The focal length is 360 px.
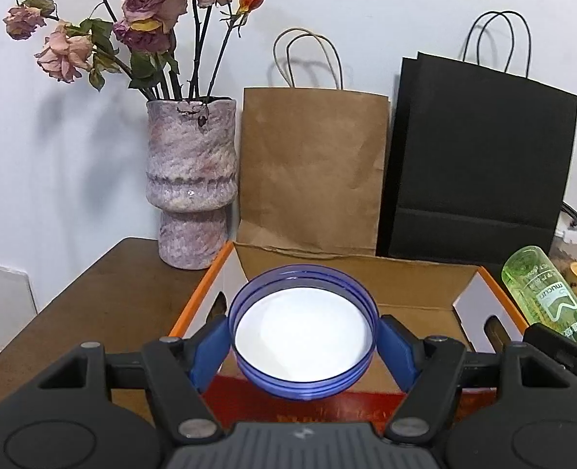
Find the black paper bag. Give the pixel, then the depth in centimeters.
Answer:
(482, 162), 41.2 centimeters

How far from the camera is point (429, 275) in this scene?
0.438m

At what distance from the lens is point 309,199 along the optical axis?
1.638ft

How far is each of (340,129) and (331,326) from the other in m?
0.368

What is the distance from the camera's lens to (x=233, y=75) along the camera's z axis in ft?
1.692

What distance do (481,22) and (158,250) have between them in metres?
0.637

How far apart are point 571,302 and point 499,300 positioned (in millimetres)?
244

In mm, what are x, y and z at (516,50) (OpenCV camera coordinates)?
(360, -296, 440)

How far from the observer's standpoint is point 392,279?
0.446 metres

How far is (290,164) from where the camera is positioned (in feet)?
1.627

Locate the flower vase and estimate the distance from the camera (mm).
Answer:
(191,181), 455 mm

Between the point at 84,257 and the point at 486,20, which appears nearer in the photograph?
the point at 486,20

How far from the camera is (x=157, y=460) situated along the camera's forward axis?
0.049m

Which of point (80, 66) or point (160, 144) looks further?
point (160, 144)

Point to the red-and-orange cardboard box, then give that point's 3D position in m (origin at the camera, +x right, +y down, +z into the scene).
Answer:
(482, 300), at (0.237, 0.082, 0.394)

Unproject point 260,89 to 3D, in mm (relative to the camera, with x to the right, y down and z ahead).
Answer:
(-41, -205, 485)

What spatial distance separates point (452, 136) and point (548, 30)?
312 mm

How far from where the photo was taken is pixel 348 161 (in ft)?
1.571

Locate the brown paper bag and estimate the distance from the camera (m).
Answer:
[312,172], 0.490 m

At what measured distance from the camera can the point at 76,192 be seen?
2.036 ft

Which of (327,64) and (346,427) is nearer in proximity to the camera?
(346,427)
